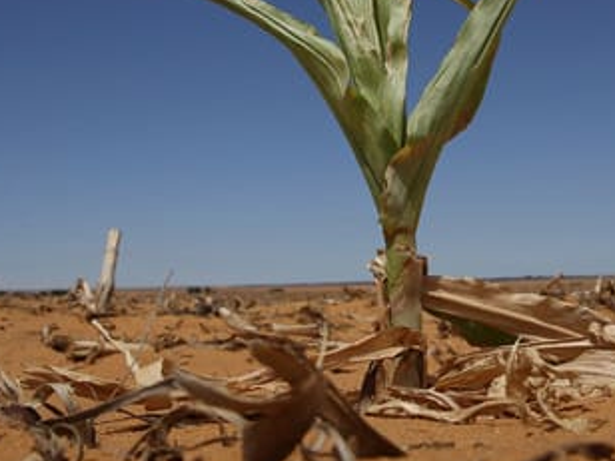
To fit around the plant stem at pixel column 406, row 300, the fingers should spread 1.0in.
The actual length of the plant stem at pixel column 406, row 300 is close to 4.5in.
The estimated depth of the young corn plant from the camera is 26.9in.
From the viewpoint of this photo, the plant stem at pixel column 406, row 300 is 25.4in away.
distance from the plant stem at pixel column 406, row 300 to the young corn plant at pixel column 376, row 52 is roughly 7.4in
